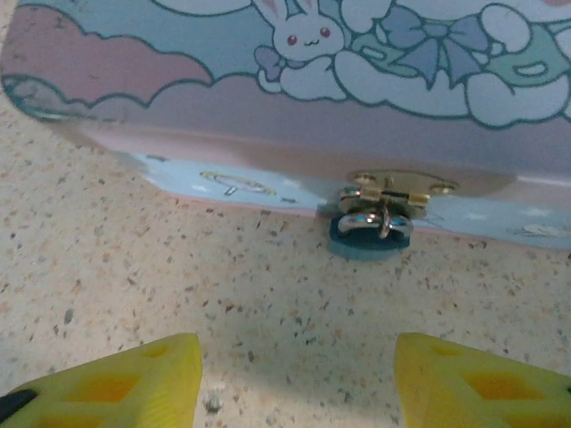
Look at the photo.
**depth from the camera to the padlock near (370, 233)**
4.2 in.

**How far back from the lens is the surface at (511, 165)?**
2.6 in.

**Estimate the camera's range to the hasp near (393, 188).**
3.2 in.

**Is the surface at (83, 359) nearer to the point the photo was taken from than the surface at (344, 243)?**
No.

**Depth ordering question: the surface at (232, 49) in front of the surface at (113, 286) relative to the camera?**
Yes.

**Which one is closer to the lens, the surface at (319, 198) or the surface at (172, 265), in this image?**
The surface at (319, 198).

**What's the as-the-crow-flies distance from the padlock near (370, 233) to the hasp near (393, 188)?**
1.1 in.

